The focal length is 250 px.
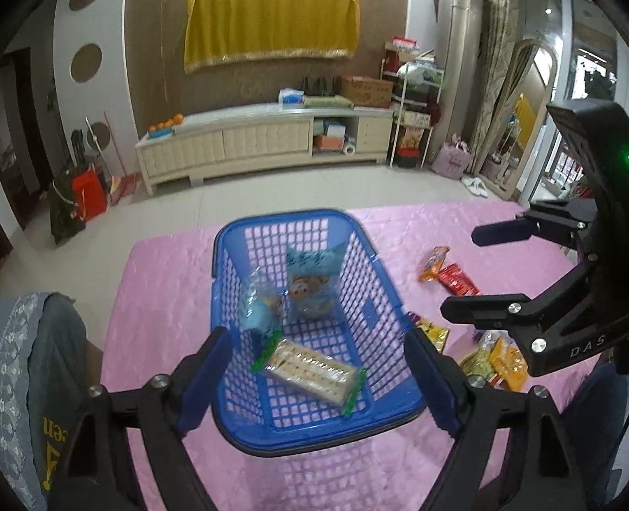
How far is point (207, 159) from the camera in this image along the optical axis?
1390 millimetres

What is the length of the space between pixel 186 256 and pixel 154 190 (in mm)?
1367

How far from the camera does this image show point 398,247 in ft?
1.55

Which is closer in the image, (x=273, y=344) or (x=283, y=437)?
(x=283, y=437)

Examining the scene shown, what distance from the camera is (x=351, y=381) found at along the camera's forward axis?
27.7 cm

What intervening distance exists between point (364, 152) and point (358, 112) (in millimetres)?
314

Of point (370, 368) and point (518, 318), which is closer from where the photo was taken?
point (518, 318)

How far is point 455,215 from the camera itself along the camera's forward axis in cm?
57.0

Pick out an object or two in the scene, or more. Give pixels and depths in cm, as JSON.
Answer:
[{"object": "cracker pack", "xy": [309, 371], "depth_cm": 28.5}, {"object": "blue basket", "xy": [313, 420], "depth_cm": 25.0}, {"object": "pink cloth", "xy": [161, 297], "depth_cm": 36.4}]

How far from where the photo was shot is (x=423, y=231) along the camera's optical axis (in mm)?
515

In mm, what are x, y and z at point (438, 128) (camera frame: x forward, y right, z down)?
(1583, 947, -981)

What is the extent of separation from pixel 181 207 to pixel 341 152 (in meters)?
1.10

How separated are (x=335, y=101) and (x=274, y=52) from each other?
0.55m

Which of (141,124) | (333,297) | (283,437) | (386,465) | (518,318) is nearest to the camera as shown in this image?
(518,318)

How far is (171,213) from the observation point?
4.129 feet

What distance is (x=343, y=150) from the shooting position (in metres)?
1.62

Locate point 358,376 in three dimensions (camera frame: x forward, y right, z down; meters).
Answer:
(0.283, 0.054, 0.149)

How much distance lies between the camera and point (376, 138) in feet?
5.31
